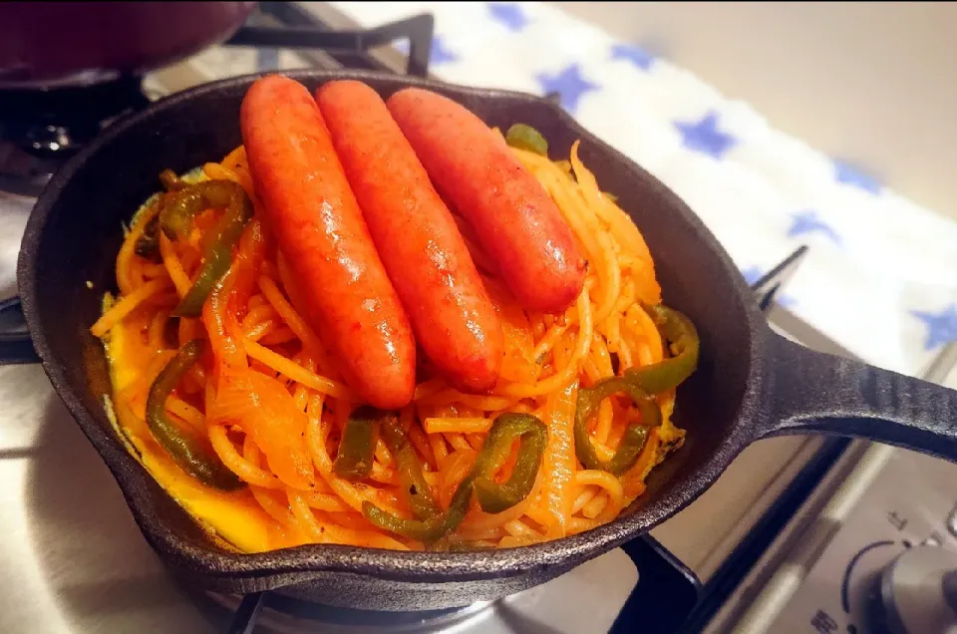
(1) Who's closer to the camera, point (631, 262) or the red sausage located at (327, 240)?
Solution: the red sausage located at (327, 240)
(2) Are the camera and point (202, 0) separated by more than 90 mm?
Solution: yes
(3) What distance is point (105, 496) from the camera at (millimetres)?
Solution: 250 mm
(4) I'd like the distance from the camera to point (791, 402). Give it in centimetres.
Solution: 23.7 cm
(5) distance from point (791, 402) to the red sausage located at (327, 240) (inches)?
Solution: 4.3 in
